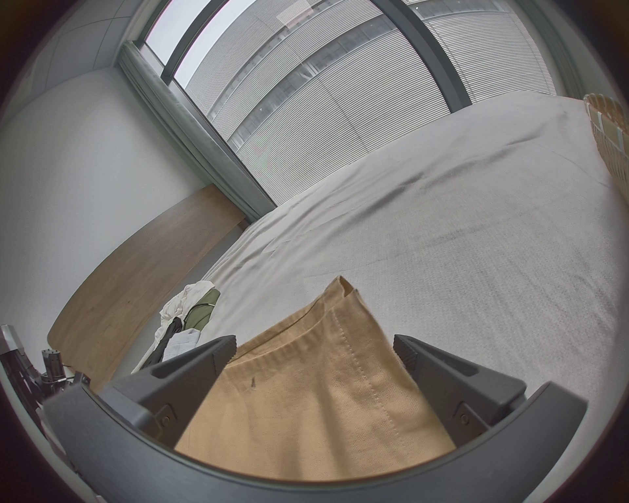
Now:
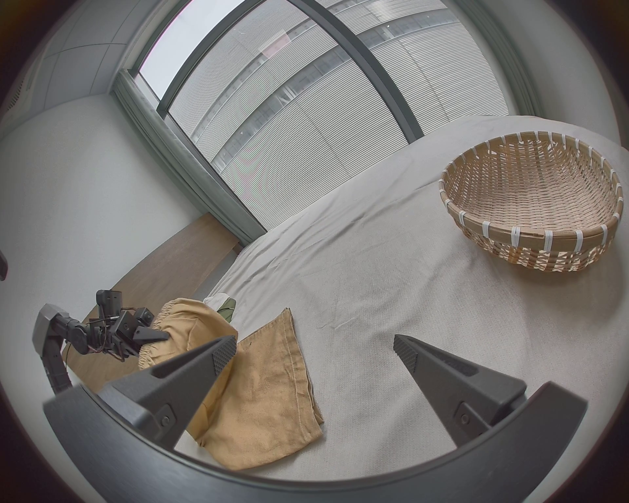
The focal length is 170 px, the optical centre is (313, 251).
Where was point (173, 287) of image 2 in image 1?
[163, 267]
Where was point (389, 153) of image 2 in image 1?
[428, 122]
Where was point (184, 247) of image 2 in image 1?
[180, 221]
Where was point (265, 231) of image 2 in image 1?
[275, 206]
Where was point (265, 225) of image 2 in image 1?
[276, 200]
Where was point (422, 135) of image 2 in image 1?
[470, 103]
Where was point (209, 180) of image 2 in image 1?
[213, 147]
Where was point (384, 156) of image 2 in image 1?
[423, 125]
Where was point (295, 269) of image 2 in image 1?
[297, 259]
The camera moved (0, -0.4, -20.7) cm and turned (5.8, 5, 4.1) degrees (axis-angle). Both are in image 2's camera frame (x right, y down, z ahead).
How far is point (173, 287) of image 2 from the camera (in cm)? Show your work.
Match in image 1: (163, 267)
Lens distortion: too large to triangulate
Depth: about 87.0 cm
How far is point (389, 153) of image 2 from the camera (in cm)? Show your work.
Match in image 1: (428, 122)
Lens distortion: too large to triangulate
Depth: about 101.7 cm
